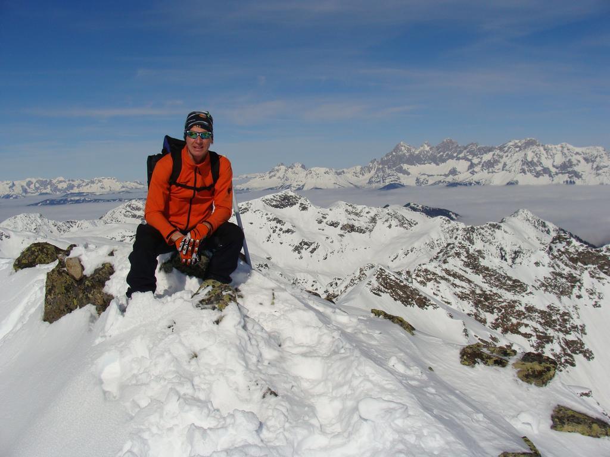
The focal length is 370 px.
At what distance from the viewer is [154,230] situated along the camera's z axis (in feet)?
27.3

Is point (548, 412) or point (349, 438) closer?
point (349, 438)

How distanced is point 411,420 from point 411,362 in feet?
9.63

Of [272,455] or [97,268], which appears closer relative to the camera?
[272,455]

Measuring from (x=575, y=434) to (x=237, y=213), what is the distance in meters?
9.52

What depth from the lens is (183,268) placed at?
996 cm

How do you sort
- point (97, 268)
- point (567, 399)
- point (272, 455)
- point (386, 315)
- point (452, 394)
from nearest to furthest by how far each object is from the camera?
1. point (272, 455)
2. point (452, 394)
3. point (567, 399)
4. point (97, 268)
5. point (386, 315)

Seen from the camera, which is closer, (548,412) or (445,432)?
(445,432)

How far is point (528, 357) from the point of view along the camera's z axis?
10.2m

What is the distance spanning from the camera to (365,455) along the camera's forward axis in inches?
195

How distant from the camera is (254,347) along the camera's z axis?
7.06m

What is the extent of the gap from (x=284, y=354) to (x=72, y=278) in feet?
22.2

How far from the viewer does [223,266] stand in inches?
358

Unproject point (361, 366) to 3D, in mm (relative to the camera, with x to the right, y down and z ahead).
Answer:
(1001, 2463, 6609)

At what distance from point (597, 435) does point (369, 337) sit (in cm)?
496

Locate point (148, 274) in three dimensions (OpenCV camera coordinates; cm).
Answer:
(-342, 99, 810)

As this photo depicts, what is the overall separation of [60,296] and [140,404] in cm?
577

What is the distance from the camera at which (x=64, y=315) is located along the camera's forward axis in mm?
9547

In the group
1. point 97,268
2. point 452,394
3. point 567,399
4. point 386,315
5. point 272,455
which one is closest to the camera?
point 272,455

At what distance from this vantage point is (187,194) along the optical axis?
840cm

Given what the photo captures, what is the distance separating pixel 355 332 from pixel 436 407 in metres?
3.29

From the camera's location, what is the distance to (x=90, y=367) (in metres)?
6.52

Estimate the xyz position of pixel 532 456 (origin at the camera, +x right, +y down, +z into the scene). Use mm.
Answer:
(3443, 3452, 5617)
